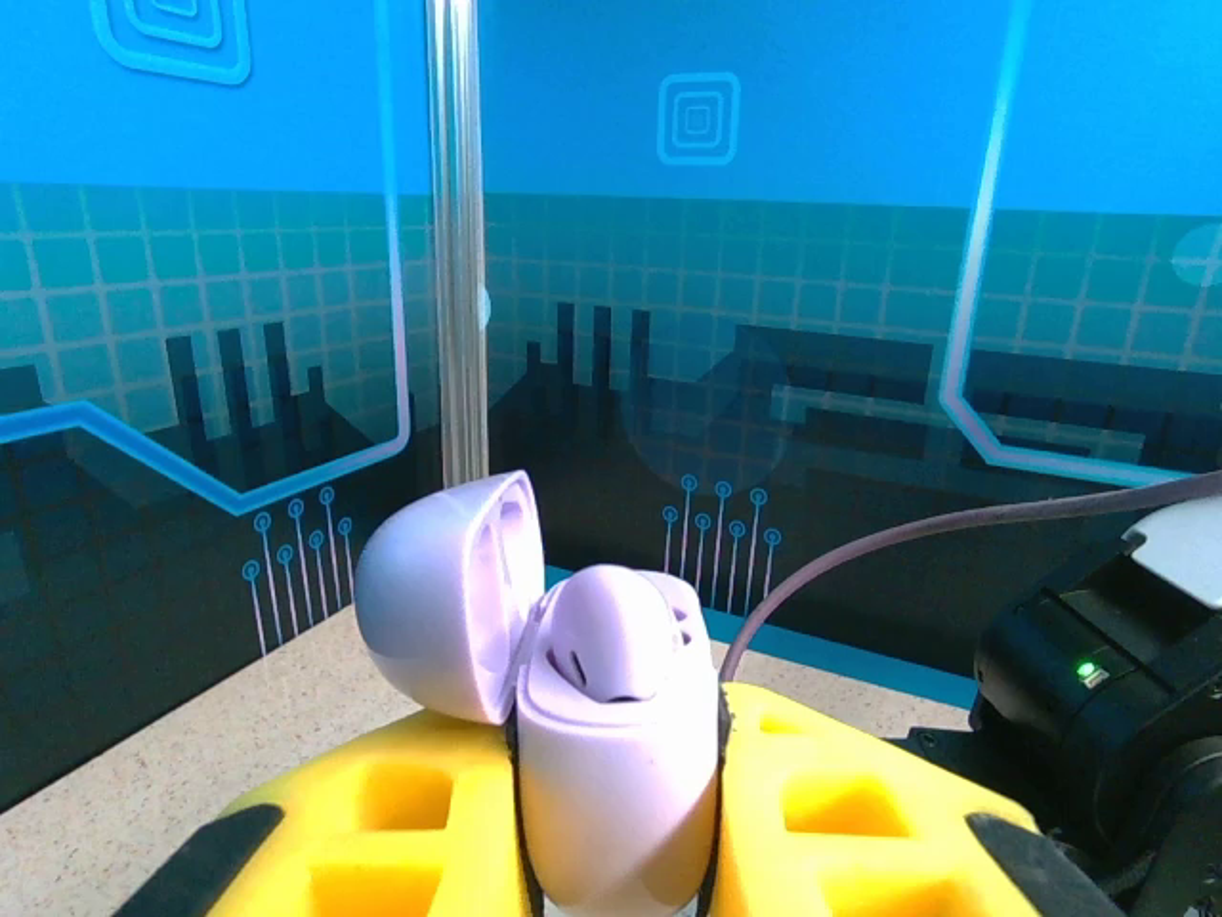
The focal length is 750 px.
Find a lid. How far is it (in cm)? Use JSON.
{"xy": [451, 568], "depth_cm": 7.0}
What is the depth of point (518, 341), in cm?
81.4
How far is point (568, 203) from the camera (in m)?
0.742
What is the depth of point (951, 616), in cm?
67.9
